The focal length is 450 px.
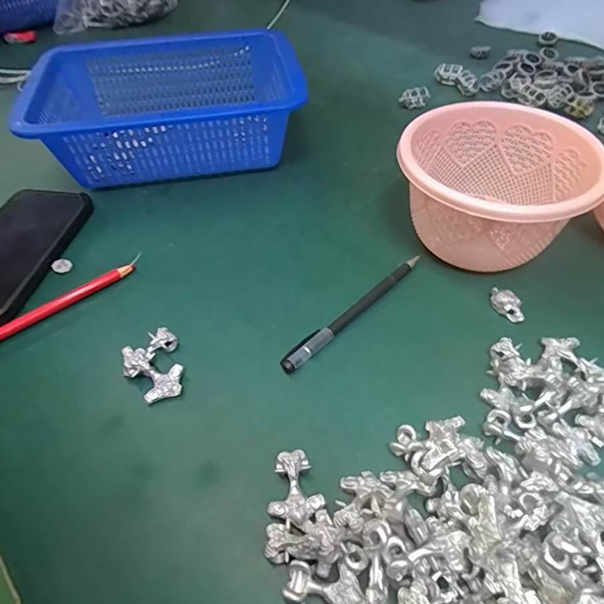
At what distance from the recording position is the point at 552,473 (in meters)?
0.254

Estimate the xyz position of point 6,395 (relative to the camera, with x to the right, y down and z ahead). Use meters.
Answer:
(-0.201, 0.063, 0.308)

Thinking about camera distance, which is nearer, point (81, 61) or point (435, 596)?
point (435, 596)

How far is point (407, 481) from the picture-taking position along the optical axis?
0.835ft

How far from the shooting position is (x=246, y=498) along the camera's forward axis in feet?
0.854

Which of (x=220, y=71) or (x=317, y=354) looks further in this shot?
(x=220, y=71)

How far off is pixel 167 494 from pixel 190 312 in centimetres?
13.6

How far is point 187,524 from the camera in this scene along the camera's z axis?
25.3 cm

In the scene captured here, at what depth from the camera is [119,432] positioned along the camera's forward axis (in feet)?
0.952

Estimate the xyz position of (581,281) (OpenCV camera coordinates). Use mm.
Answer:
(223, -16, 358)

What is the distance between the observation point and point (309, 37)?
70.8 cm

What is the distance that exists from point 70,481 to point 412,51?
68.2cm

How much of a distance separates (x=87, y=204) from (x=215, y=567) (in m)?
0.331

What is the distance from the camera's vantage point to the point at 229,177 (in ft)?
1.528

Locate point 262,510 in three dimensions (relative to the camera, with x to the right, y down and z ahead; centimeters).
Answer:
(-2.2, 11.8, 25.5)

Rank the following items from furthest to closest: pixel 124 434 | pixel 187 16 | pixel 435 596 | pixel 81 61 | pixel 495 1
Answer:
pixel 187 16
pixel 495 1
pixel 81 61
pixel 124 434
pixel 435 596

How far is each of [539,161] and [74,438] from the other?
418mm

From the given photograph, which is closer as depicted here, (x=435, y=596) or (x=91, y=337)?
(x=435, y=596)

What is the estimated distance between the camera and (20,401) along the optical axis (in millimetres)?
305

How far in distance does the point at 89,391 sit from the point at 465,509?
244 millimetres

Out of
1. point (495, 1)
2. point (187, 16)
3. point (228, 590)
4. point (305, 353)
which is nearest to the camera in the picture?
point (228, 590)

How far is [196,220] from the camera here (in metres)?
0.416

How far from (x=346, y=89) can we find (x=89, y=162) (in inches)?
13.48
